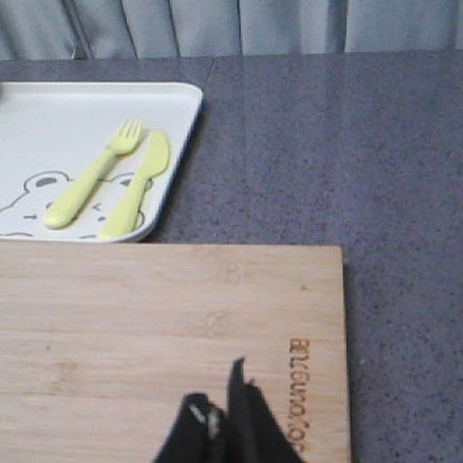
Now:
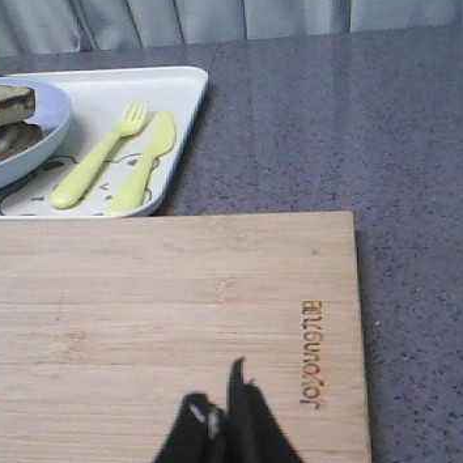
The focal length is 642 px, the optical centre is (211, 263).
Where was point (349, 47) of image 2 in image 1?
[343, 69]
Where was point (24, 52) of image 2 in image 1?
[18, 57]
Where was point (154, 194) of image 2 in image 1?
[147, 218]
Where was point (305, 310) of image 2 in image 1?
[292, 348]
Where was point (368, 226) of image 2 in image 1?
[356, 261]
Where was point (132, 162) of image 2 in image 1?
[126, 182]
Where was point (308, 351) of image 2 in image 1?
[294, 391]
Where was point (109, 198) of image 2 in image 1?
[102, 219]
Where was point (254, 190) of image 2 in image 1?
[245, 216]
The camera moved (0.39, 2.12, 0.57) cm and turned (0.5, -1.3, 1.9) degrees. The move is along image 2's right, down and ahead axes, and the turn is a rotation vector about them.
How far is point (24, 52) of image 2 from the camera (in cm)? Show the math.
Match in image 1: (18, 57)
Lens distortion: small
Without the rotation = (18, 57) rotated by (-0.5, 1.3, -1.9) degrees = (28, 71)
Disparity in y = 71 − 52 = 19 px
Pixels from centre = 71 − 263 = -192 px
Depth = (focal length × move down − pixels from centre × move ahead) ÷ disparity = (642 × 2.12 − (-192) × 0.57) ÷ 19 = (1361.04 − (-109.44)) ÷ 19 = 1470.48 ÷ 19 = 77.4 cm
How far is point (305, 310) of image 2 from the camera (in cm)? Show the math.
Match in image 1: (292, 348)
Lens distortion: small
Without the rotation = (292, 348) rotated by (-0.5, 1.3, -1.9) degrees = (310, 351)
Disparity in y = 351 − 310 = 41 px
Pixels from centre = 351 − 263 = 88 px
Depth = (focal length × move down − pixels from centre × move ahead) ÷ disparity = (642 × 2.12 − 88 × 0.57) ÷ 41 = (1361.04 − 50.16) ÷ 41 = 1310.88 ÷ 41 = 32.0 cm
